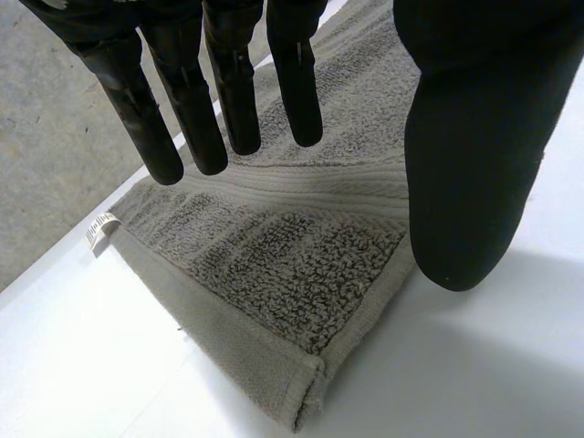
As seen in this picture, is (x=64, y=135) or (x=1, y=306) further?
(x=64, y=135)

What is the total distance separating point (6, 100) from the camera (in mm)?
521

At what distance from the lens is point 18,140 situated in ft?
1.754

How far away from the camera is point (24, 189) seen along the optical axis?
54.6 cm

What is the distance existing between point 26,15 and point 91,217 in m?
0.307

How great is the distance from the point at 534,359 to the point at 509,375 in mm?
12

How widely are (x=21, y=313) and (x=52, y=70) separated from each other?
1.217 ft

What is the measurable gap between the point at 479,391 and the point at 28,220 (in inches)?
25.31

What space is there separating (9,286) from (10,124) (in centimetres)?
24.4

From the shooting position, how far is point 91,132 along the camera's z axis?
587 mm

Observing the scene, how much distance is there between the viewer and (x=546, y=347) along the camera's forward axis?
141mm

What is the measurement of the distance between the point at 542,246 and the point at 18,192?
2.158 ft

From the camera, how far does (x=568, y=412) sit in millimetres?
124

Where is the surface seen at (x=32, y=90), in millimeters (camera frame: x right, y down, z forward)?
(-393, -198, 536)

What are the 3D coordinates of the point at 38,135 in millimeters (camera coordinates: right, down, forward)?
(-392, -134, 547)

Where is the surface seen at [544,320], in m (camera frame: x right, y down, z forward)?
(0.104, 0.041, 0.147)

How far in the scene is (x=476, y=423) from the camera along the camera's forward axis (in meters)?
0.134

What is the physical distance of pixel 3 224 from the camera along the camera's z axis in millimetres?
537

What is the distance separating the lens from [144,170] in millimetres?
618

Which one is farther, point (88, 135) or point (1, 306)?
point (88, 135)
